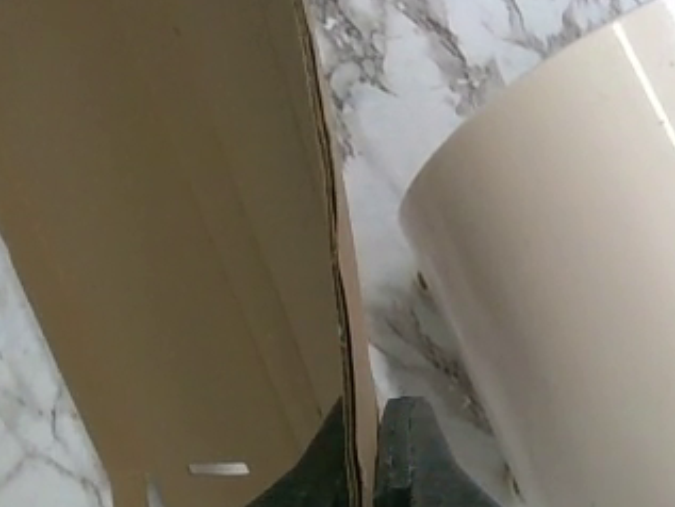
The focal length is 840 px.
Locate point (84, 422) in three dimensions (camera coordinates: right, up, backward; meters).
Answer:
(-0.125, -0.085, -0.426)

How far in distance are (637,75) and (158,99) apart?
147mm

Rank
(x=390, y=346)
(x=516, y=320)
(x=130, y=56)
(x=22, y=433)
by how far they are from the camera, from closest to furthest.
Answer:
(x=130, y=56)
(x=516, y=320)
(x=22, y=433)
(x=390, y=346)

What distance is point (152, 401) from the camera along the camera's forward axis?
1.103ft

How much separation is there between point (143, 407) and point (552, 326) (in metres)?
0.170

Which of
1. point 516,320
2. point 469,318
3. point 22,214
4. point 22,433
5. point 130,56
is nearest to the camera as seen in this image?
point 130,56

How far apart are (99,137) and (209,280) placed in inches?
2.65

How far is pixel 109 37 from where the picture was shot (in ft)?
0.845

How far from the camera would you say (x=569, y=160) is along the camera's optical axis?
27.2 cm

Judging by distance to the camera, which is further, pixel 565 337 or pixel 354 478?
pixel 565 337

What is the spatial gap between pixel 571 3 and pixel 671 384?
0.360 meters

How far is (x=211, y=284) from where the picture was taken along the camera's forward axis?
261mm

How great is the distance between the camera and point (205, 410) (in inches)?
11.71

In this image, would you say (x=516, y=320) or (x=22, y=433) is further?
(x=22, y=433)

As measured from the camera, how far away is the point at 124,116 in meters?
0.269

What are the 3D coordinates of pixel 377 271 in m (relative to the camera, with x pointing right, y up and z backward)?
(0.024, -0.011, -0.476)

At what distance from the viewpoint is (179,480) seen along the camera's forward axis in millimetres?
348

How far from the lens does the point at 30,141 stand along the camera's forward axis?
338mm

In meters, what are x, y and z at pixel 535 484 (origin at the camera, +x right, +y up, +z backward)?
(0.081, -0.094, -0.331)

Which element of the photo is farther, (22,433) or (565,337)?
(22,433)

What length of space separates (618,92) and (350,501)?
207 mm

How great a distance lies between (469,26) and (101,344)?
30.8cm

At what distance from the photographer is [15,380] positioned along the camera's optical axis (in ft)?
1.416
